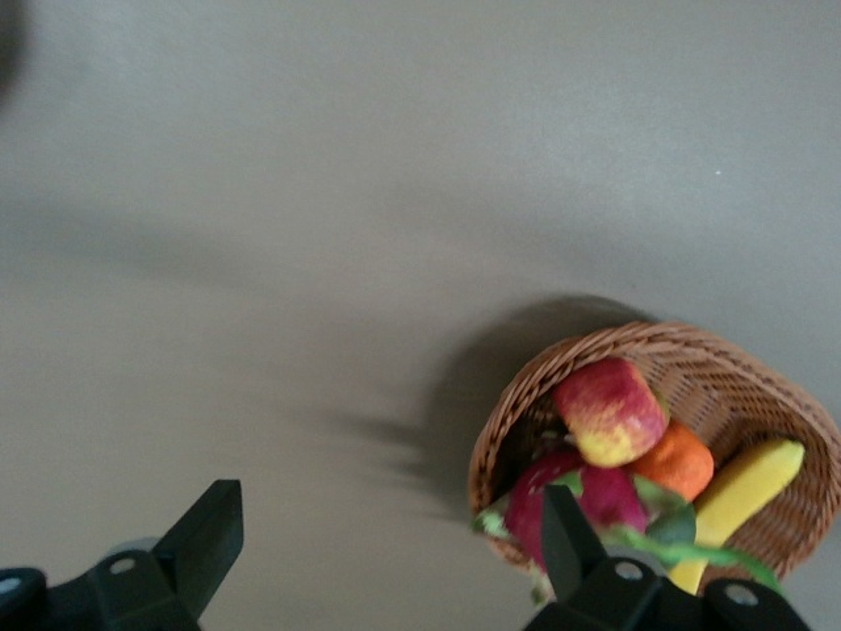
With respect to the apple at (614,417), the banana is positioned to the right in the frame.
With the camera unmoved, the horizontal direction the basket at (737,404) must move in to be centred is left.
